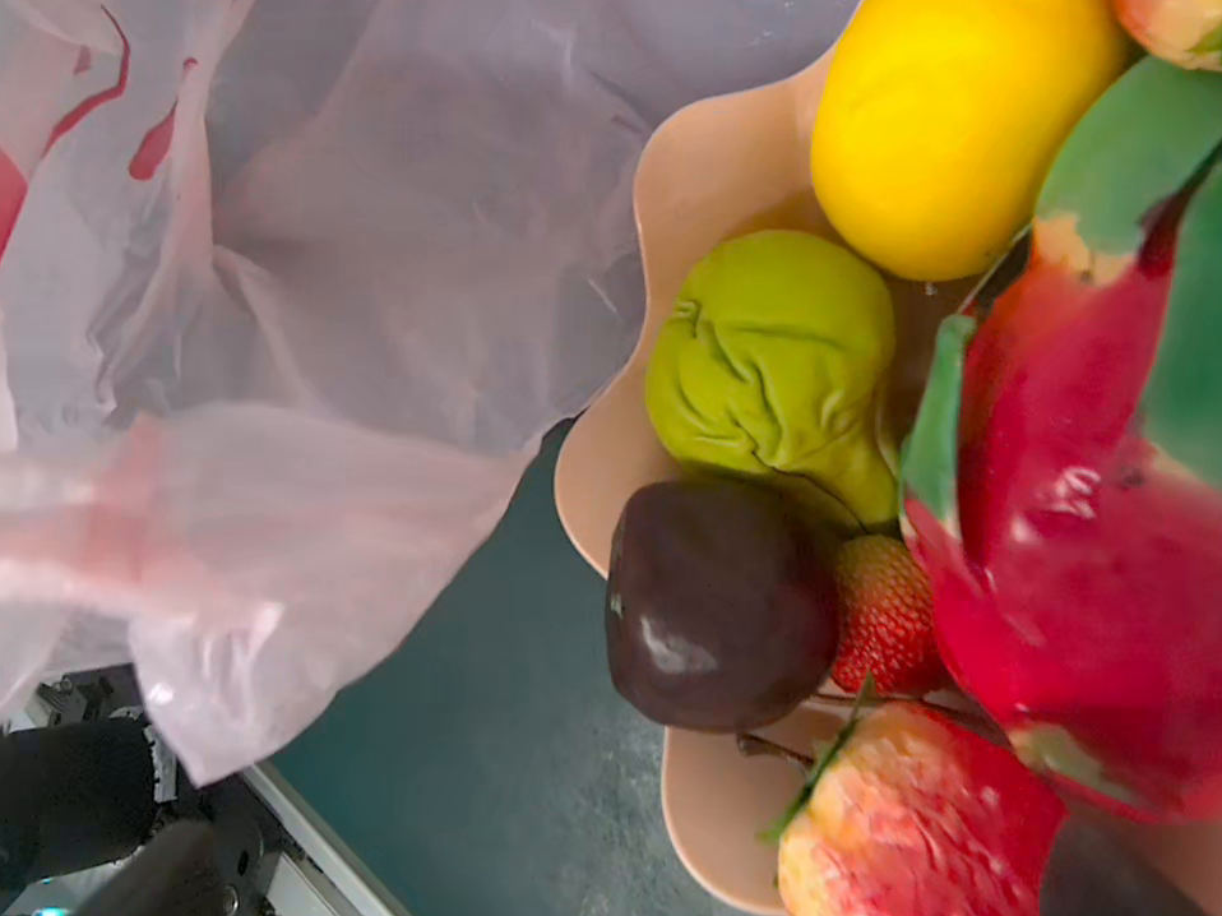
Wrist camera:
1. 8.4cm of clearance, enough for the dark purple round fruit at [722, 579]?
Yes.
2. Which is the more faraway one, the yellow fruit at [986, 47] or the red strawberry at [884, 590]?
red strawberry
